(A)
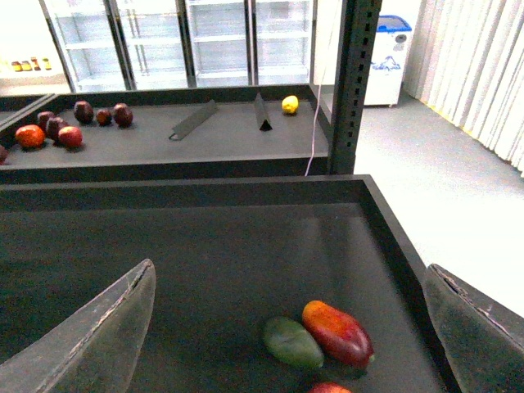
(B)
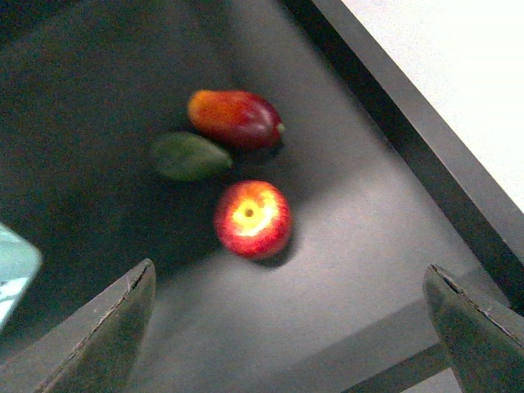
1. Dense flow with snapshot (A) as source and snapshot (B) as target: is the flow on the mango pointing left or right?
Left.
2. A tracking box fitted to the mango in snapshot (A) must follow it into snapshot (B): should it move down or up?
Up.
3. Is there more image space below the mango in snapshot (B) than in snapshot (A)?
Yes.
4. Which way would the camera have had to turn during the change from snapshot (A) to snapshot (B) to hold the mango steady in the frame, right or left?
Left.
